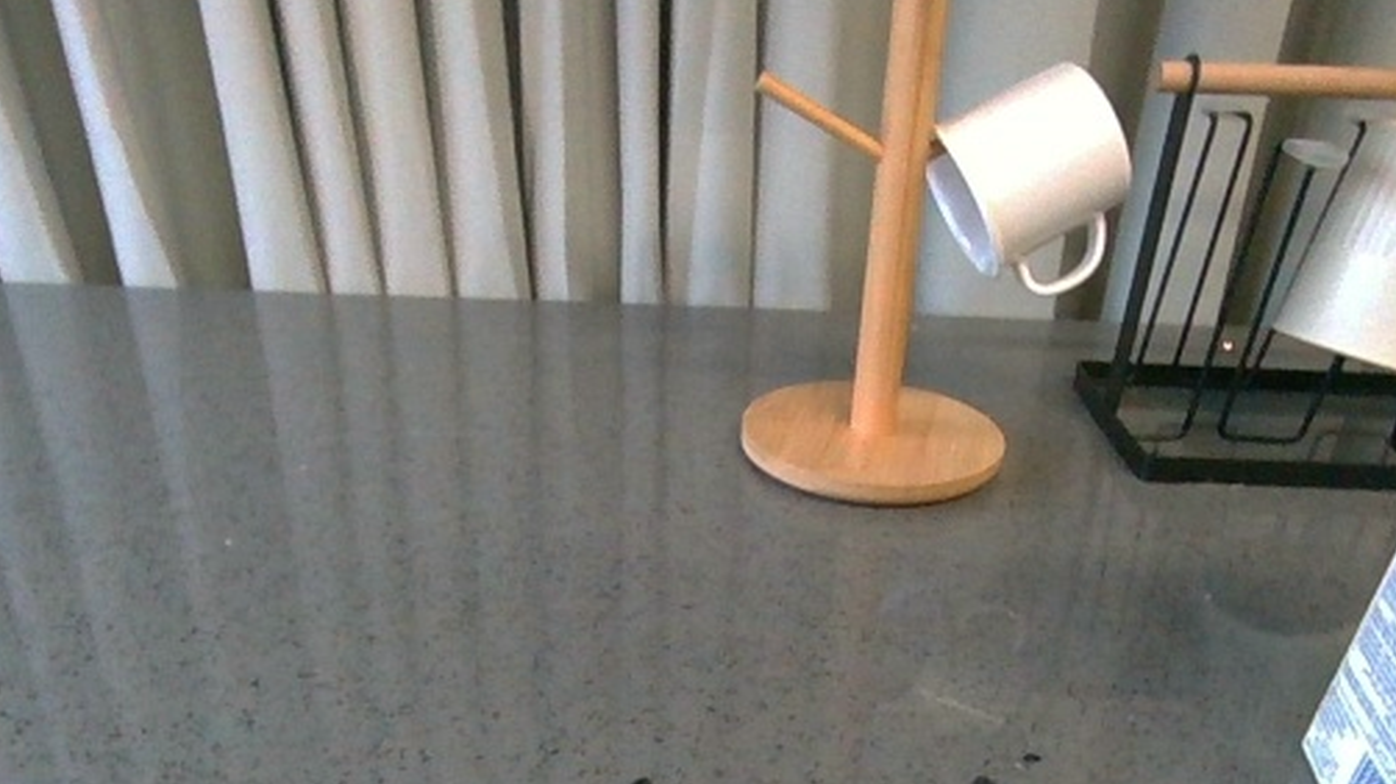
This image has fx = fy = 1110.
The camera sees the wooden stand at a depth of 495 mm.
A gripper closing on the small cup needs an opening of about 81 mm.
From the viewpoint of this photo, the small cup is 451 mm away.
